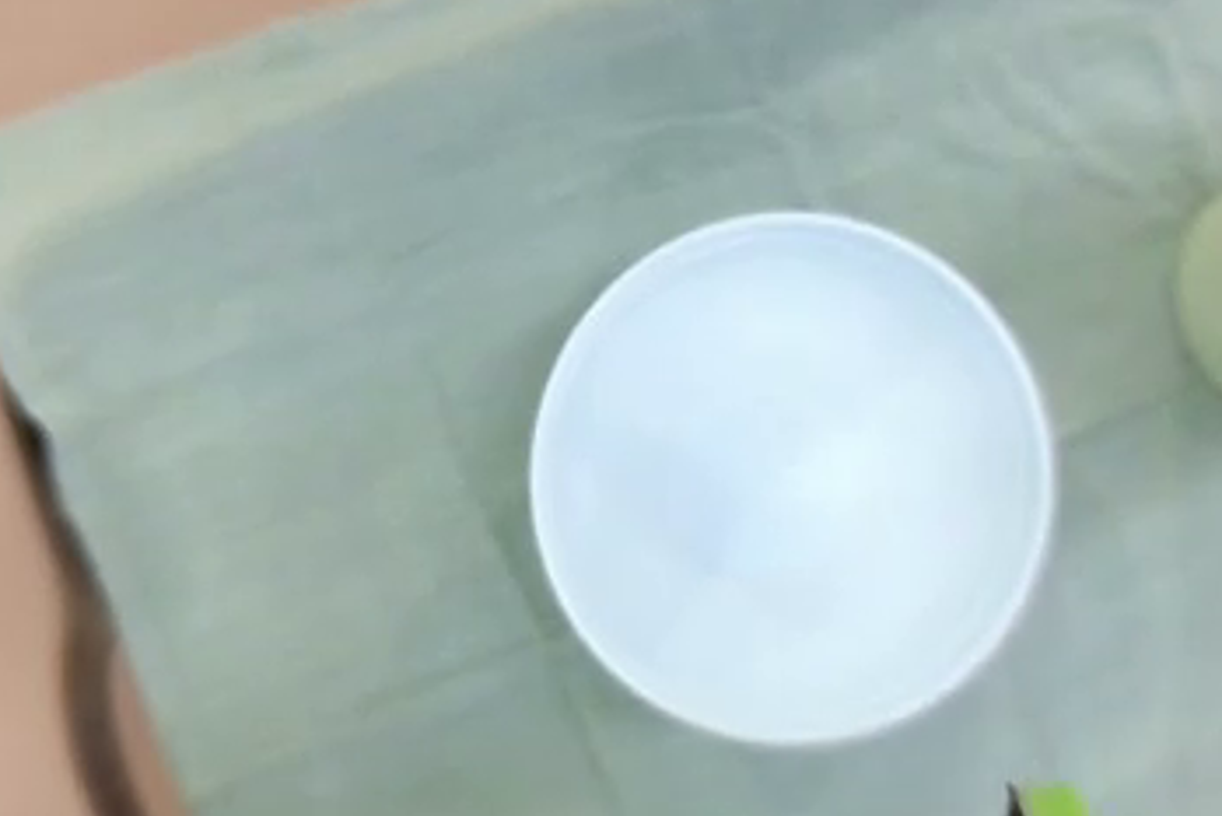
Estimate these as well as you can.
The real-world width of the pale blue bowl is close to 121 millimetres.
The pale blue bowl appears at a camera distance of 303 millimetres.
